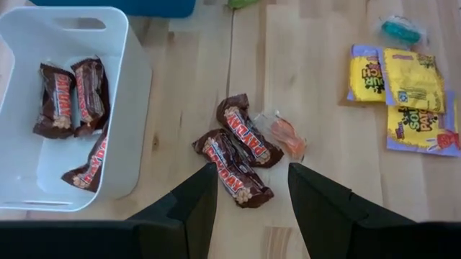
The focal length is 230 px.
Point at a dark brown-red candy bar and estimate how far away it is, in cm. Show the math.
Location: (242, 182)
Edge pixels: (205, 133), (259, 205)
Span in the image = √((259 − 205)² + (205 − 133)²) = 90 px
True span ≈ 9.7 cm
Depth = focal length × true span / span in the image = 230 × 9.7 / 90 = 24.8 cm
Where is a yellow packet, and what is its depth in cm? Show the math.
Location: (413, 81)
Edge pixels: (383, 75), (443, 84)
Span in the image = √((443 − 383)² + (84 − 75)²) = 61 px
True span ≈ 6.9 cm
Depth = focal length × true span / span in the image = 230 × 6.9 / 61 = 26.0 cm
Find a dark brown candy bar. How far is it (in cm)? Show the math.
Location: (53, 125)
Edge pixels: (52, 138), (60, 69)
Span in the image = √((60 − 52)² + (138 − 69)²) = 69 px
True span ≈ 8.5 cm
Depth = focal length × true span / span in the image = 230 × 8.5 / 69 = 28.3 cm
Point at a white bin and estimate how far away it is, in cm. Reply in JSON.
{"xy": [42, 36], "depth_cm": 26.2}
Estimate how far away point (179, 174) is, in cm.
26.8
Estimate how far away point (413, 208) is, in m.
0.25
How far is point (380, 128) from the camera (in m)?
0.27
